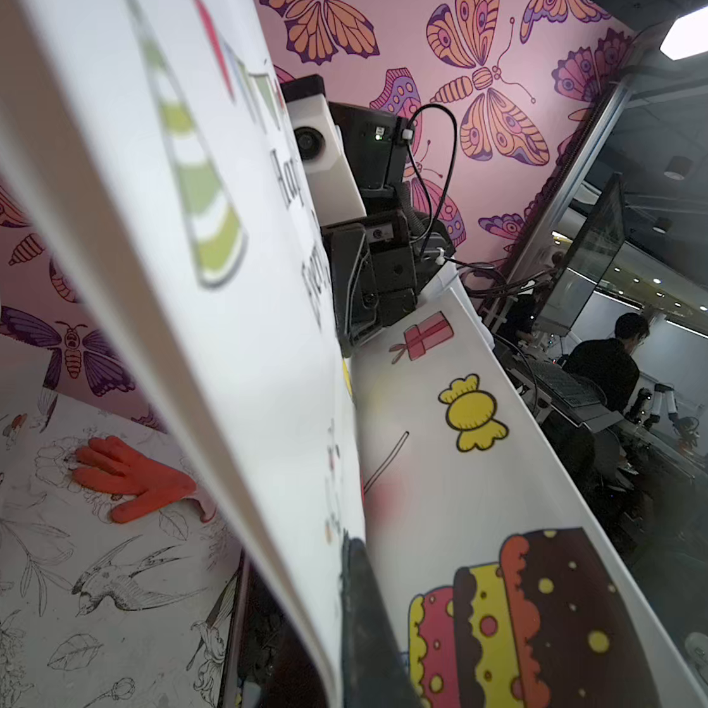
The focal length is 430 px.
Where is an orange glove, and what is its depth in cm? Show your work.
Position in the image: (122, 472)
Edges: (124, 522), (156, 462)
Size in the image = √((156 − 124)² + (522 − 462)²) = 68 px
Real size ≈ 9.8 cm
Distance = focal length × real size ÷ size in the image = 430 × 9.8 ÷ 68 = 62.0 cm
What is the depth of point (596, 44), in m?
0.671
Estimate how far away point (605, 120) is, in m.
0.679
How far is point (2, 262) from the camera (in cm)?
69.8
